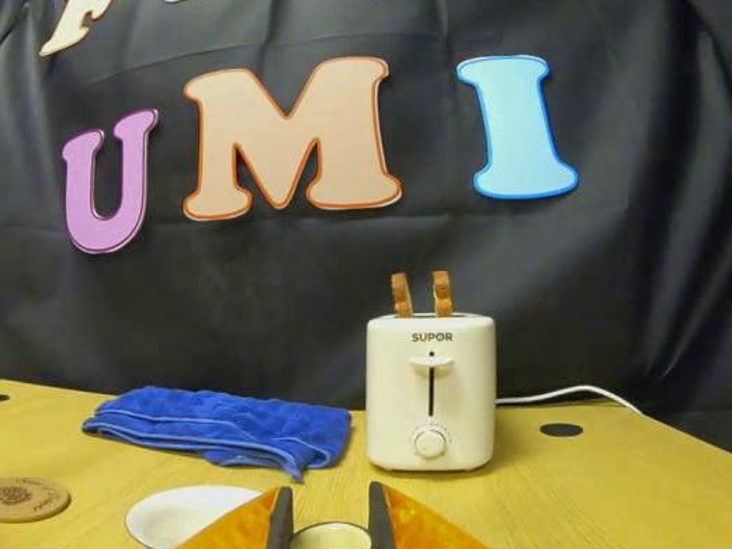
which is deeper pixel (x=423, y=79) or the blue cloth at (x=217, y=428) pixel (x=423, y=79)
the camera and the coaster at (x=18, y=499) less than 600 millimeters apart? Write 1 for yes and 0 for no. 1
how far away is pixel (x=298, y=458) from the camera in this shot around 425 millimeters
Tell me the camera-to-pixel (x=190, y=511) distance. around 222 millimeters
